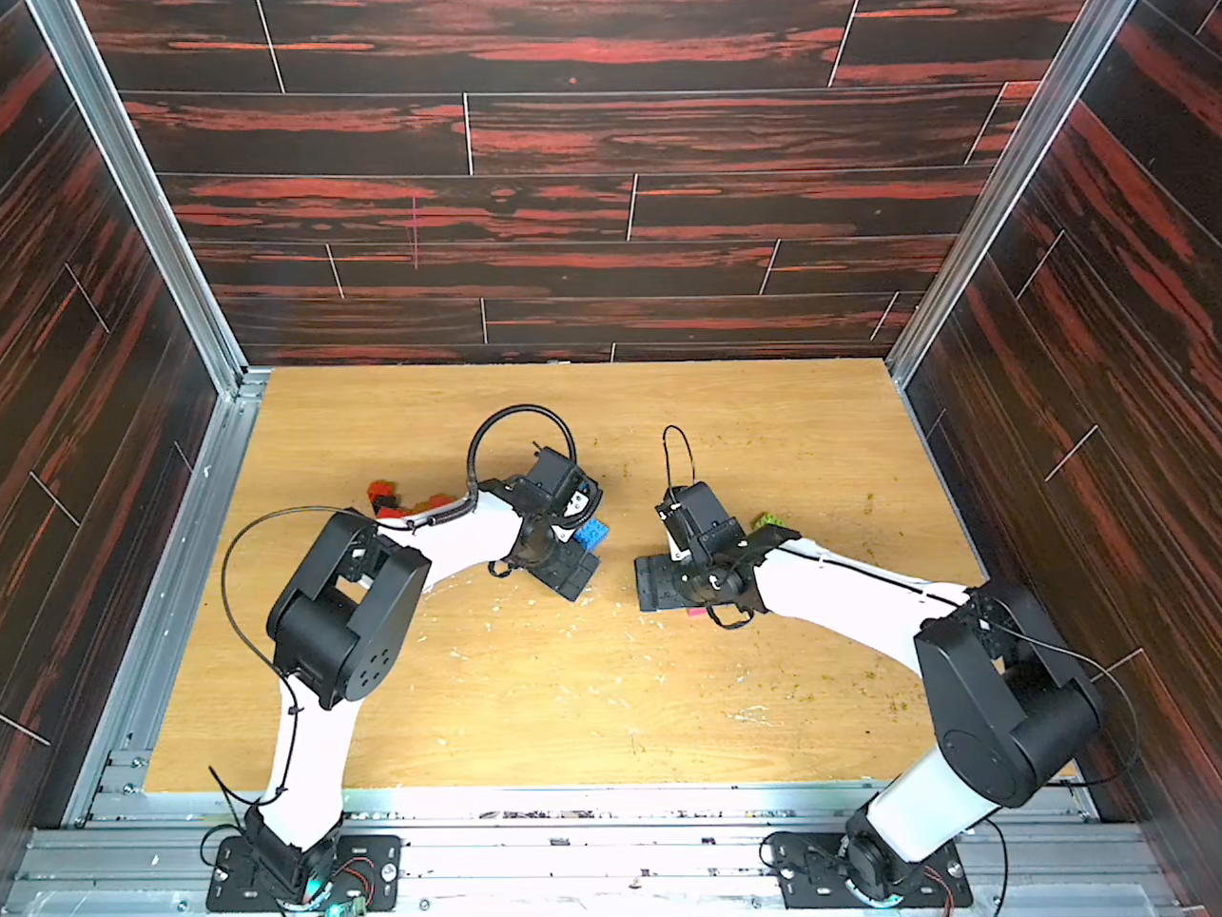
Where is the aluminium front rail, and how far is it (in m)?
(485, 868), 0.764 m
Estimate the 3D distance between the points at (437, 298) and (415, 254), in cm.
9.4
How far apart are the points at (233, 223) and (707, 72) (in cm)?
68.5
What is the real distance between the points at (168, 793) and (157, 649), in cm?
20.0
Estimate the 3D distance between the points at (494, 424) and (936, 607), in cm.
53.7
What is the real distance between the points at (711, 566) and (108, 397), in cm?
78.4
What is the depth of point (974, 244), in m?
1.023
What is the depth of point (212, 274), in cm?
108.6
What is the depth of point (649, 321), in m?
1.189
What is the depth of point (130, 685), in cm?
93.3
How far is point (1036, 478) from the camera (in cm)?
92.2
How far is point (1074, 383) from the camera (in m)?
0.856
